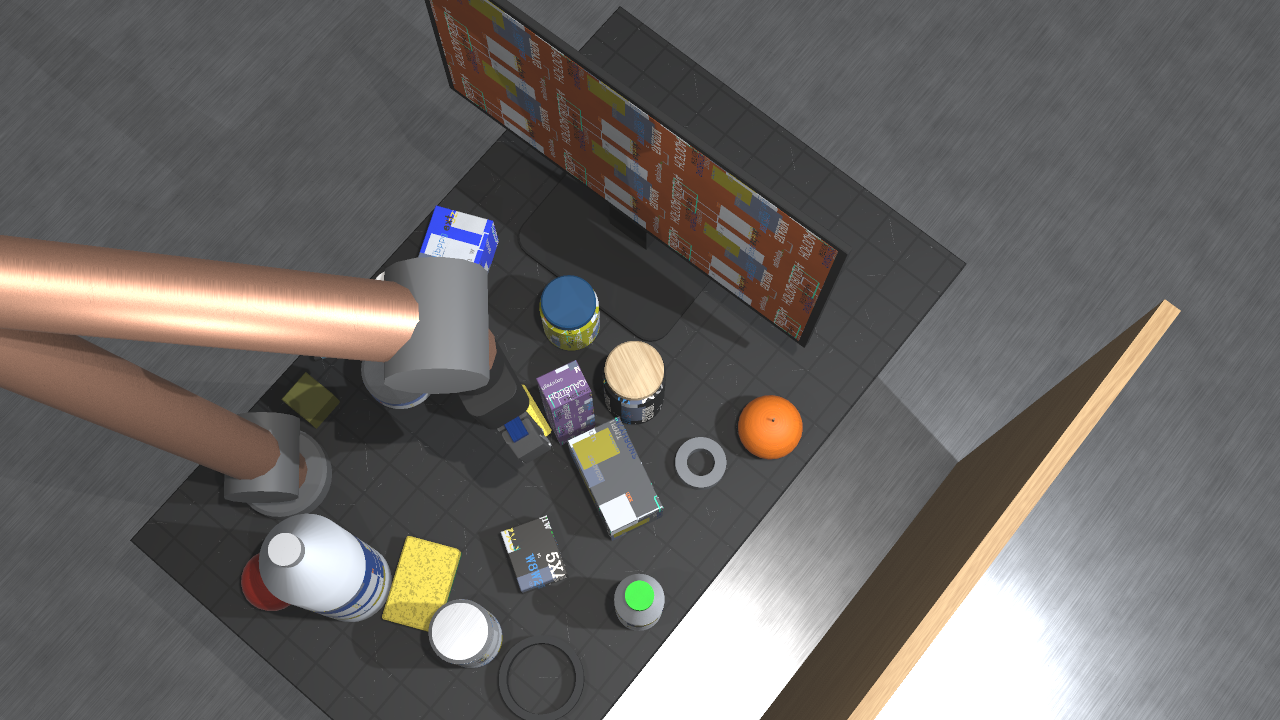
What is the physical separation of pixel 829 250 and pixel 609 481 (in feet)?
1.352

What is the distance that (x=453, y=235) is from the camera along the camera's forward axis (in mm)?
1568

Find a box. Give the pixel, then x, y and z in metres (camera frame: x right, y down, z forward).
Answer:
[567,401], at (-0.074, 0.042, 1.396)

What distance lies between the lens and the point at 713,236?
54.93 inches

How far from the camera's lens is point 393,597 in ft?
4.938

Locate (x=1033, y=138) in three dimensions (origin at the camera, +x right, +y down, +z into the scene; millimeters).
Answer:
(712, -401, 2466)

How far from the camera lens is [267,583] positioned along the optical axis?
1.299 metres

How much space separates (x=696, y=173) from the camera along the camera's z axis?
4.200ft

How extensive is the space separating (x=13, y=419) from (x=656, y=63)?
1.339 m

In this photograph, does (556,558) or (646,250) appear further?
(646,250)

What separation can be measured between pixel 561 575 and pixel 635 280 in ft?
1.185

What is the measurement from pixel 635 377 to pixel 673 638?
888mm

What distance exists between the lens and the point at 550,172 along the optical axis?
1.664 m

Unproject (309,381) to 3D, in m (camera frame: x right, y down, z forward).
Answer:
(-0.377, 0.025, 1.556)

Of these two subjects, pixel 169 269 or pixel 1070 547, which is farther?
pixel 1070 547

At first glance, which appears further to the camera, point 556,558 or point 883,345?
point 883,345

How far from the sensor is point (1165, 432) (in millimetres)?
2329

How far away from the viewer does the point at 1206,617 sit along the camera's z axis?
224.9 centimetres
